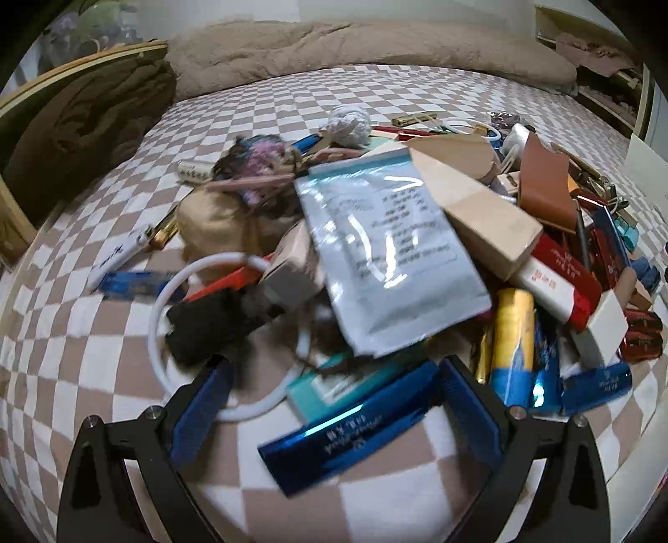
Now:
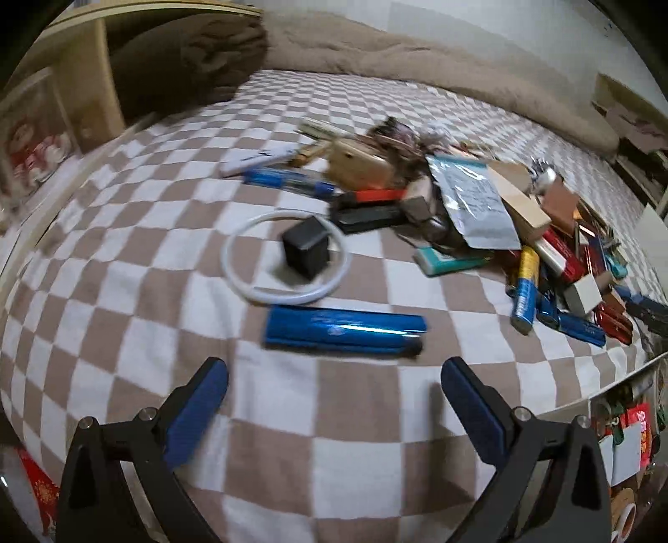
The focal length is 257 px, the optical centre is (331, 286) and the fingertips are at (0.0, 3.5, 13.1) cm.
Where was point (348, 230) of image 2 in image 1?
[189, 361]
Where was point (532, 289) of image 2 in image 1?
[518, 379]
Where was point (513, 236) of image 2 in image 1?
[474, 290]
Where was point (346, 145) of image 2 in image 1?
[186, 207]
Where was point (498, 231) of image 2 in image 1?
[440, 295]
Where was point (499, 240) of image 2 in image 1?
[445, 310]
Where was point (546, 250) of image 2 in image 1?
[540, 284]
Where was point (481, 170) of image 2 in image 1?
[403, 167]
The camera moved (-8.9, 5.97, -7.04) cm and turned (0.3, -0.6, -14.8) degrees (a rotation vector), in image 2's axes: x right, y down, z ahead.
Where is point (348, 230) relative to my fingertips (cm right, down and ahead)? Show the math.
Match in image 1: (189, 361)
Lens distortion: too large to triangulate
Depth ≈ 18.0 cm
Right of the camera = (x − centre x) × depth / focal length = (348 − 331) × 18.0 / 257 = 1.2 cm
Down from the camera = (y − centre y) × depth / focal length = (230 − 286) × 18.0 / 257 = -3.9 cm
From the fingertips = (right, down, depth) − fingertips = (1.2, -3.9, 18.0) − (0.0, 3.5, 13.1) = (1.2, -7.4, 4.9) cm
Between the fingers? no
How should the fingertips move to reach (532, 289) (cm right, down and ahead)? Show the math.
Match in image 1: (518, 379)
Lens distortion: too large to triangulate
Depth ≈ 15.3 cm
Right of the camera ≈ 15.5 cm
Down from the camera ≈ 0.2 cm
From the fingertips = (right, down, depth) − fingertips = (15.5, 0.2, 15.3) − (0.0, 3.5, 13.1) = (15.5, -3.3, 2.2) cm
Between the fingers? no
